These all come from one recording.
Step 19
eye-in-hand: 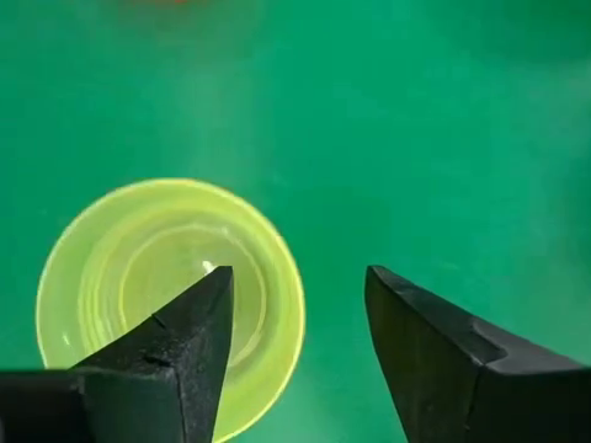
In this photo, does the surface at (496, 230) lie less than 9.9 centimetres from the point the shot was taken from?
Nope

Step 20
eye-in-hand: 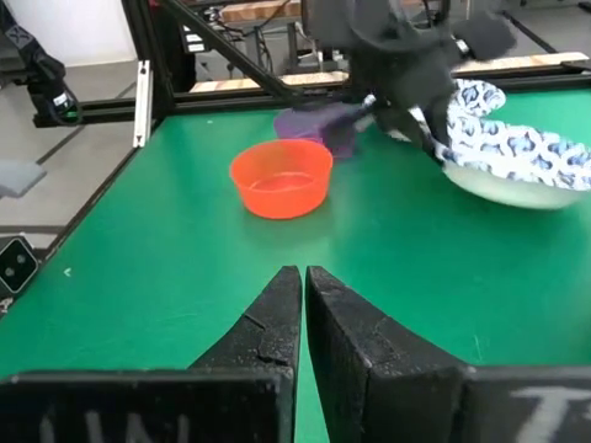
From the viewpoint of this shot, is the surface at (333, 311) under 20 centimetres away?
Yep

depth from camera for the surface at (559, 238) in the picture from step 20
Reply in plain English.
The range from the camera to the surface at (559, 238) in the picture from step 20 is 39.5 centimetres.

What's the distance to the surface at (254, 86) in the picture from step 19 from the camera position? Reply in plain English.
Relative to the camera, the surface at (254, 86) in the picture from step 19 sits at a depth of 21.0 centimetres.

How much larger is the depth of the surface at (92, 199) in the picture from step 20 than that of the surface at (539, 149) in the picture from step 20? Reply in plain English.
Behind the surface at (539, 149) in the picture from step 20, at a greater camera distance, sits the surface at (92, 199) in the picture from step 20, by 10.9 centimetres.

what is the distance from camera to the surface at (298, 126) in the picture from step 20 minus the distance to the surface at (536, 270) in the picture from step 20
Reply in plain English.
From the viewpoint, the surface at (298, 126) in the picture from step 20 is farther than the surface at (536, 270) in the picture from step 20 by approximately 26.3 centimetres.

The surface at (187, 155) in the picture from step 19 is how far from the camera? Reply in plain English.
The camera is separated from the surface at (187, 155) in the picture from step 19 by 20.8 centimetres.

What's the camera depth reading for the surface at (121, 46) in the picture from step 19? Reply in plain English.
The picture puts the surface at (121, 46) in the picture from step 19 at a depth of 21.5 centimetres.

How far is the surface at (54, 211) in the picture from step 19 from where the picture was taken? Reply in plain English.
The distance from the camera to the surface at (54, 211) in the picture from step 19 is 21.2 centimetres.

